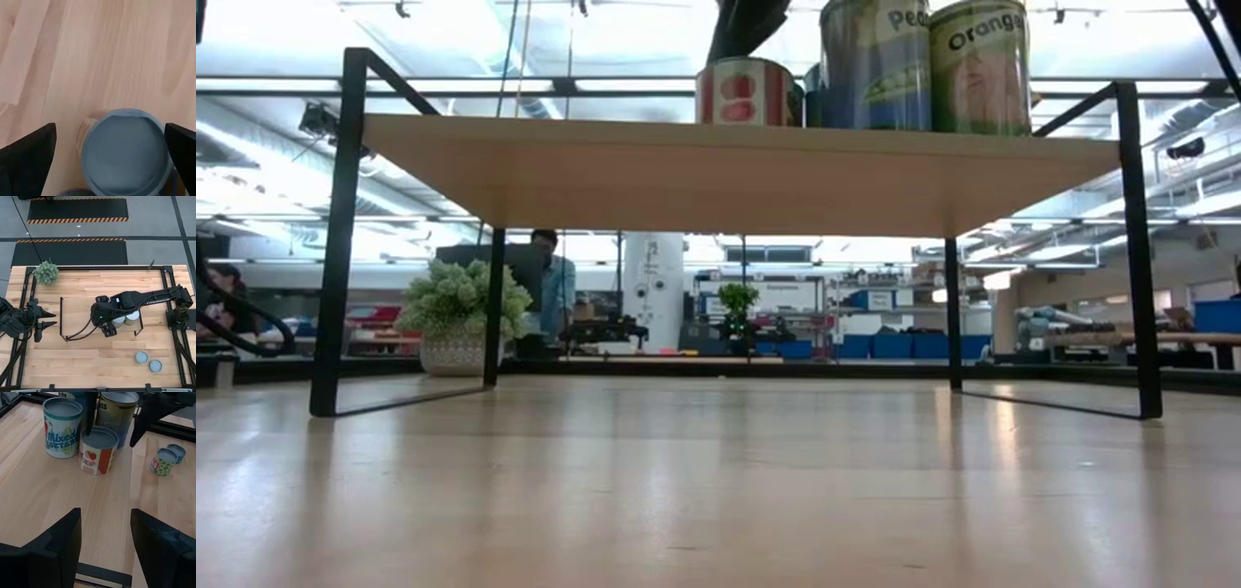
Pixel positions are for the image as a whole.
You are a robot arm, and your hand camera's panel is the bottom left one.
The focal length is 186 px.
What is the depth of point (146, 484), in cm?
53.0
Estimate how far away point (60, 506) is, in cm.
27.4
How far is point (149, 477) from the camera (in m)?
0.55
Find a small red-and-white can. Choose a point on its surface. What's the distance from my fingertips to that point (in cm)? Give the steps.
Where the fingertips would meet: at (109, 518), depth ~ 11.0 cm
Small red-and-white can: at (98, 450), depth ~ 29.1 cm
Ahead = object depth - fingertip depth = 29.1 - 11.0 = 18.1 cm
Right of the fingertips ~ -0.1 cm
Down from the fingertips ~ -7.6 cm
Total distance = sqrt(ahead**2 + right**2 + down**2) = sqrt(18.1**2 + (-0.1)**2 + (-7.6)**2) = 19.6 cm
